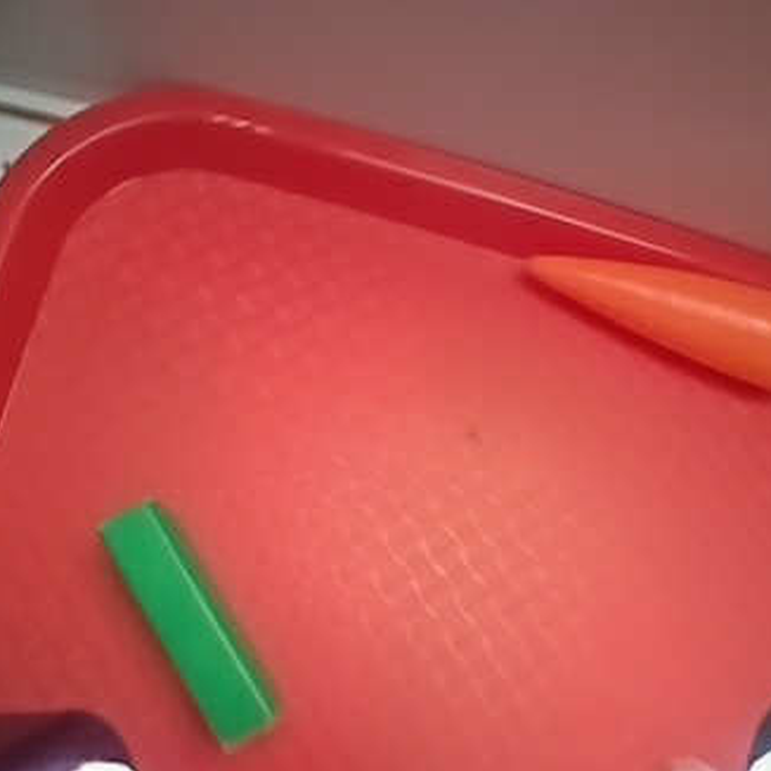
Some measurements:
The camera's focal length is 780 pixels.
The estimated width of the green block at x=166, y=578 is 17 millimetres.
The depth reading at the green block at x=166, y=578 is 191 millimetres.
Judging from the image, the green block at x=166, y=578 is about 62 millimetres long.
